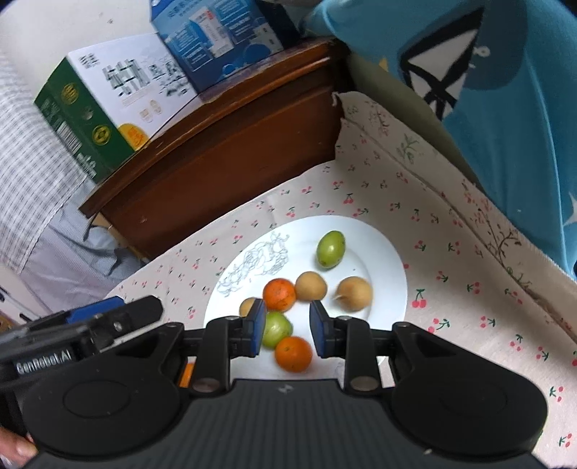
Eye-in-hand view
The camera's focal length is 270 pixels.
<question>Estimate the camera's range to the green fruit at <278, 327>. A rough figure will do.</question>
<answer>Approx. 8 in</answer>
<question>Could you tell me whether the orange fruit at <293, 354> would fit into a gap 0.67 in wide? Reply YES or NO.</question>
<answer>NO</answer>
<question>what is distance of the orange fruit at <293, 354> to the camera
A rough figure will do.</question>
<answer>Approx. 8 in</answer>
